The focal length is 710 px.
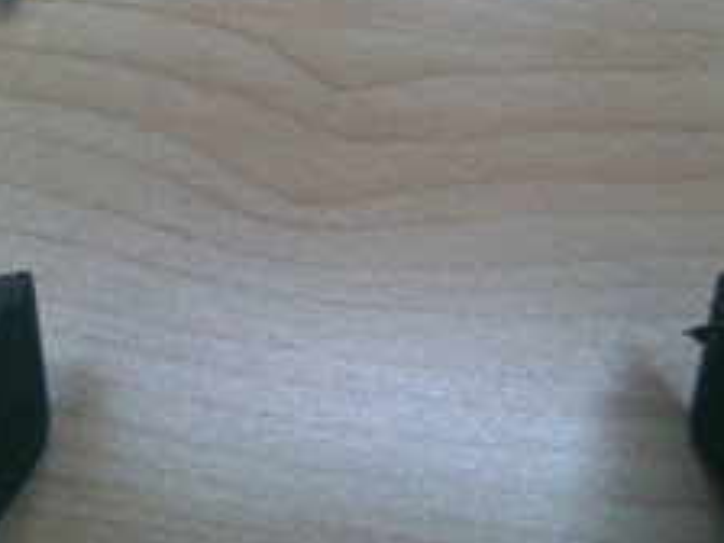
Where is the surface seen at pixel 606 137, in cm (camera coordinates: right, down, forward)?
(4.2, -2.3, 12.5)

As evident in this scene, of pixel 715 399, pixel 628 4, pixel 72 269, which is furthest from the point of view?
pixel 628 4

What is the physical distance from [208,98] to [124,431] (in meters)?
0.06

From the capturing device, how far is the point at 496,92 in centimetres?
12.8

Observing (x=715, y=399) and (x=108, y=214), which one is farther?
(x=108, y=214)

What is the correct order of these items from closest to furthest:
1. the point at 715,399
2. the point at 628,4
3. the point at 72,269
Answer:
1. the point at 715,399
2. the point at 72,269
3. the point at 628,4

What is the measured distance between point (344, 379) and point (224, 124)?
50 mm

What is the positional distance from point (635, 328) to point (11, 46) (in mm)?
119

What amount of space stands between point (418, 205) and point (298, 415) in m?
0.04

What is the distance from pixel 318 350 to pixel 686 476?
54 millimetres

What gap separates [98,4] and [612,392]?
0.12 m

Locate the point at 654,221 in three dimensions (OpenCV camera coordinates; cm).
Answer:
(4.7, -0.8, 11.8)

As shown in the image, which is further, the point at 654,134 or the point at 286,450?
the point at 654,134

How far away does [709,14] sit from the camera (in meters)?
0.14

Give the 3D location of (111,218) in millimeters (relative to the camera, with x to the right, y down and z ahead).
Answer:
(-41, -9, 112)

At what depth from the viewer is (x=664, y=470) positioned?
0.10m

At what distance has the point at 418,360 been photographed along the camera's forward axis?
10.5cm

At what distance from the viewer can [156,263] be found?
0.11m

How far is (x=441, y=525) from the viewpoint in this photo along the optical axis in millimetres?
95

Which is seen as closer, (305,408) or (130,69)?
(305,408)

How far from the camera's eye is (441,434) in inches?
3.96

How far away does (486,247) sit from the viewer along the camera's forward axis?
0.374 feet

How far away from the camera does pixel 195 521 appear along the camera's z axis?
93mm
